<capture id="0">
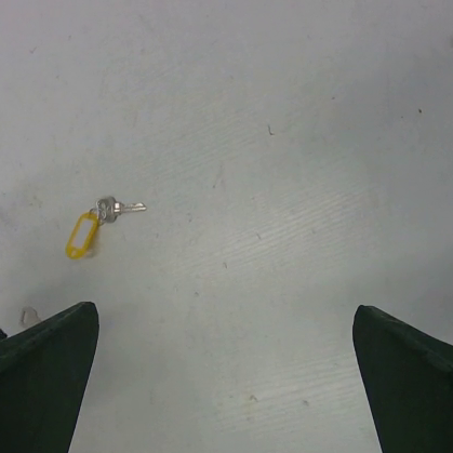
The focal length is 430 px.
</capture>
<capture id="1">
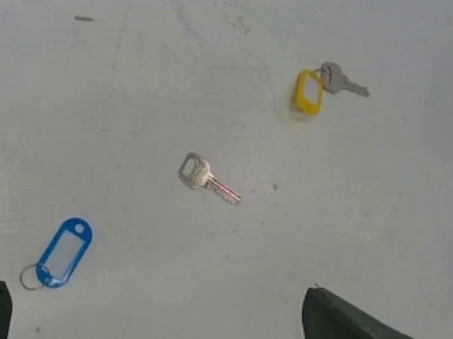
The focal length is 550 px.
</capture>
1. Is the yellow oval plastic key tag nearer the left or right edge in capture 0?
left
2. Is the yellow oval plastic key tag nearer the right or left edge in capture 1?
right
